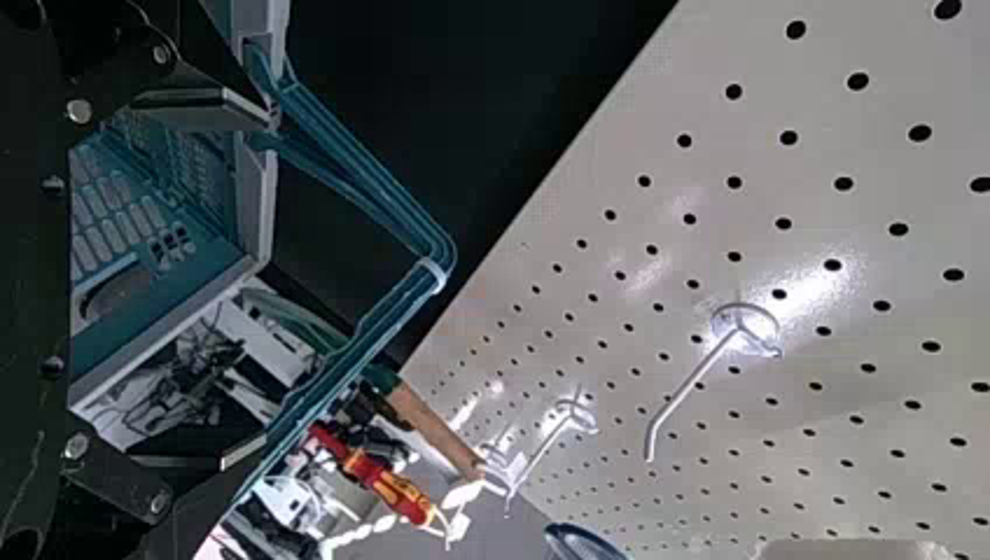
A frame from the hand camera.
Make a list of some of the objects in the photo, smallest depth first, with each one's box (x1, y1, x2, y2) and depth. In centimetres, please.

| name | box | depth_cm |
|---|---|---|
| white perforated pegboard | [404, 0, 990, 560] | 20.3 |
| metal pegboard hook | [644, 303, 782, 462] | 26.7 |
| wooden handle | [388, 383, 483, 481] | 35.5 |
| metal pegboard hook | [504, 385, 598, 513] | 41.0 |

